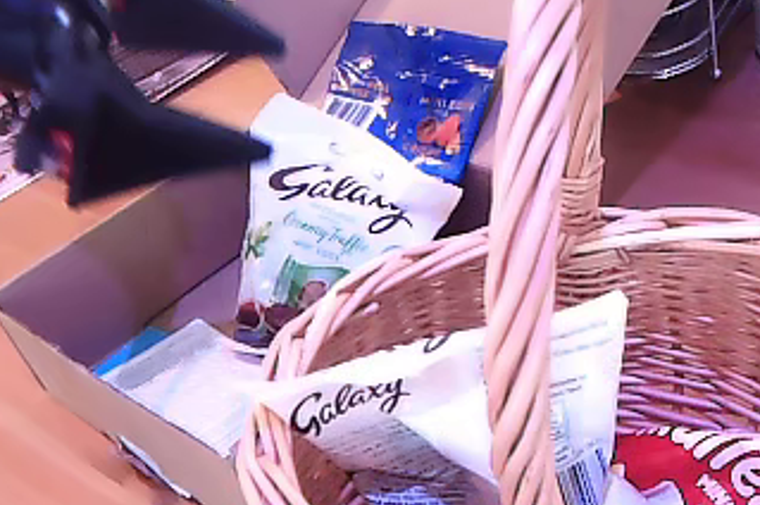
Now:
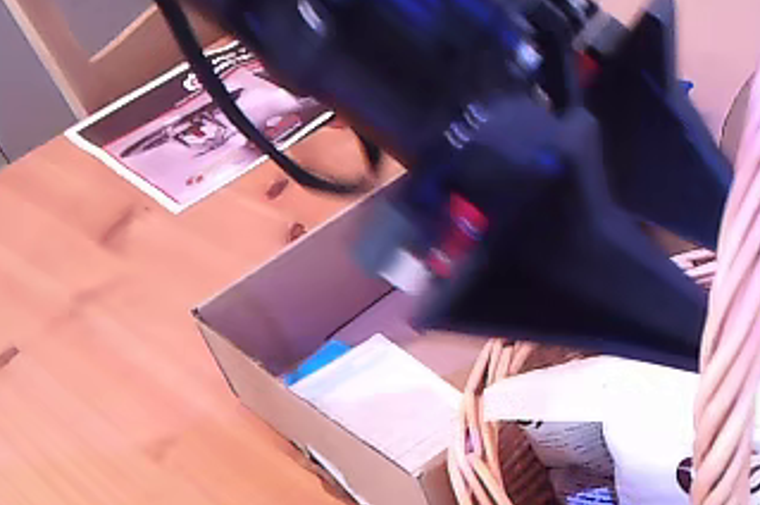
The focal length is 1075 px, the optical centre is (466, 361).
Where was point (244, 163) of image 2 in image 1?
hidden
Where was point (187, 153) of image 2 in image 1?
out of view
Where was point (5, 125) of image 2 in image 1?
out of view
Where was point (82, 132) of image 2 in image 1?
out of view
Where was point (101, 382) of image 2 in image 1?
out of view
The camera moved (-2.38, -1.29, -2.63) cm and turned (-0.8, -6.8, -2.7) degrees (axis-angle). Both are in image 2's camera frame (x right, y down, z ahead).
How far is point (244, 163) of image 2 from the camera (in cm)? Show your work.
Same point in image 1: hidden, so can't triangulate
Depth by eye ≈ 78.8 cm
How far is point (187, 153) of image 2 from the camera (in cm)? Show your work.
Same point in image 1: out of view, so can't triangulate
Depth by eye ≈ 81.9 cm
